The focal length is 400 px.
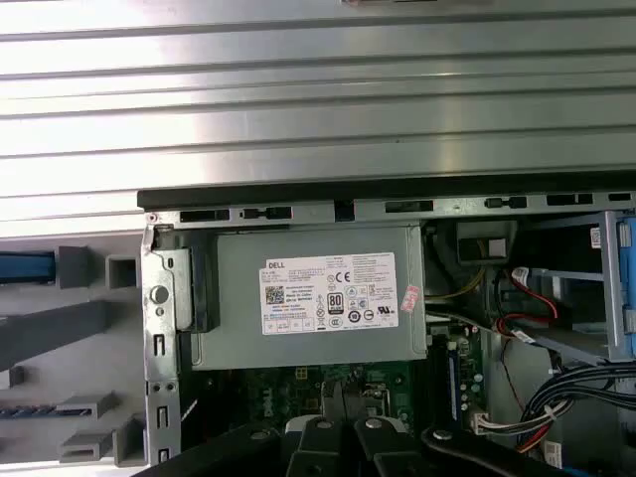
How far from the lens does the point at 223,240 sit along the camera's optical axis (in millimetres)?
222

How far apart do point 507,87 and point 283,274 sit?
315 mm

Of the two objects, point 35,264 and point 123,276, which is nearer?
point 35,264

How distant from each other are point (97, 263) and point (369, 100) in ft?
0.996

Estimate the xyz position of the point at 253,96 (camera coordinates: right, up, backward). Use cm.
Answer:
(-6.1, 14.3, -38.2)

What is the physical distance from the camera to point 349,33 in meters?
0.385

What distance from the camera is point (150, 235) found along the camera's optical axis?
0.211m

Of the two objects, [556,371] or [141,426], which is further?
[141,426]

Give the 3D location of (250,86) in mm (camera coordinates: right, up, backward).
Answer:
(-64, 153, -383)

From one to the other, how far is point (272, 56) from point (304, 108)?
0.061 meters

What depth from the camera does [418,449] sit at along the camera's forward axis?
0.096 meters

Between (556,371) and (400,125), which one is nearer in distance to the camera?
(556,371)

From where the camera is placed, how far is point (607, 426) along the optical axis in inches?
14.53

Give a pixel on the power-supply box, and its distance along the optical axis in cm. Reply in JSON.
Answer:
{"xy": [313, 299], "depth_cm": 22.3}

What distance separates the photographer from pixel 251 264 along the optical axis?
0.222 metres

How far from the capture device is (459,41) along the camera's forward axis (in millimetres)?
387

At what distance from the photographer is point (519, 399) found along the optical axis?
36.2 centimetres

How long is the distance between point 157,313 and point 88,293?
0.207 m
